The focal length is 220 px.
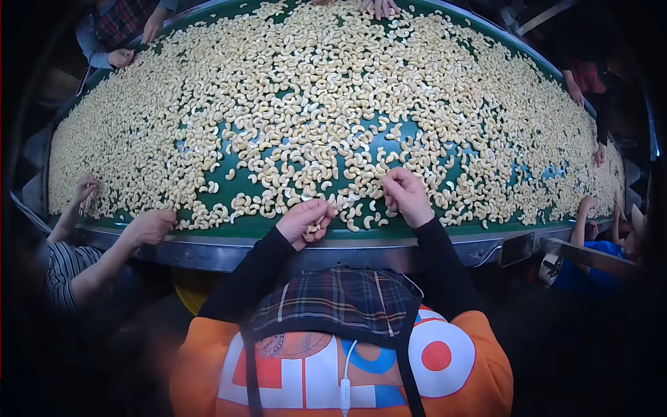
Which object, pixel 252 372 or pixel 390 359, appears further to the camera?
pixel 390 359

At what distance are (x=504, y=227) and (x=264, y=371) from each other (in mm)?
599

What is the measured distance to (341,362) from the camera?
0.16 meters

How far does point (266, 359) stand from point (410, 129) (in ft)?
1.51

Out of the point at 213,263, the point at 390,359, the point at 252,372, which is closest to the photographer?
the point at 252,372

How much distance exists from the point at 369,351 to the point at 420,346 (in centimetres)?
5.2

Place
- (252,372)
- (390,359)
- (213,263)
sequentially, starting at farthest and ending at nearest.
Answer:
(213,263) > (390,359) > (252,372)

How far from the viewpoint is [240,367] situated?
0.14 metres

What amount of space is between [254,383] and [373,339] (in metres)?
0.12

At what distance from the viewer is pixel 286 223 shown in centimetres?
34.2

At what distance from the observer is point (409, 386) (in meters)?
0.14

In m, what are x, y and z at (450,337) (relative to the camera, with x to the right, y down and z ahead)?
(0.118, 0.133, 0.176)

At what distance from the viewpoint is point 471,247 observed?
421mm

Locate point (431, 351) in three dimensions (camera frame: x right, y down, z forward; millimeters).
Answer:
(94, 141, 168)

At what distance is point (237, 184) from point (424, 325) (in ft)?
1.33

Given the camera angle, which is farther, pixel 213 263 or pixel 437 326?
pixel 213 263

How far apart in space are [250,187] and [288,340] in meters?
0.31

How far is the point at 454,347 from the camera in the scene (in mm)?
167

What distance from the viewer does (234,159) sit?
1.304ft

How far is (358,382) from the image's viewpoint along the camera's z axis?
0.469 feet

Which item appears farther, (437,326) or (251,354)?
(437,326)

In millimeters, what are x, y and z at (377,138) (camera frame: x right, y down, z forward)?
(80, -148, 412)

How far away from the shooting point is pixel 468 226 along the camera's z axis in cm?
44.4
